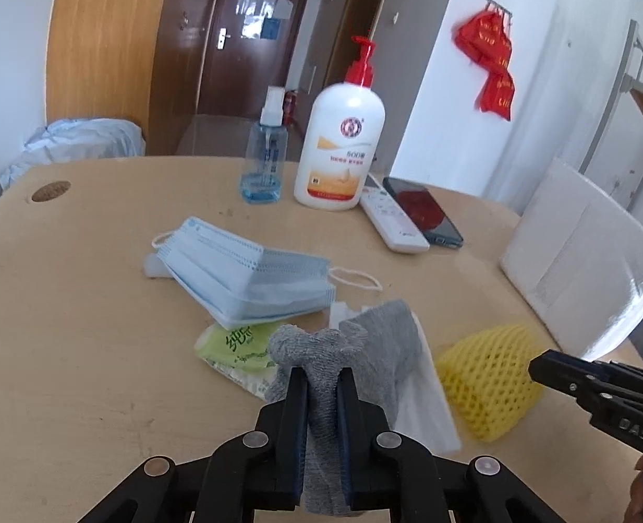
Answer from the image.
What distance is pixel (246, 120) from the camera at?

350.2 cm

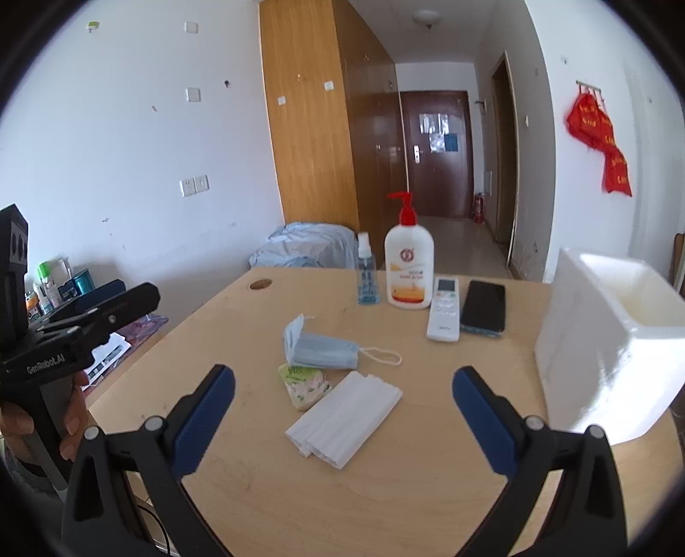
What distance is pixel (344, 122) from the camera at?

141.0 cm

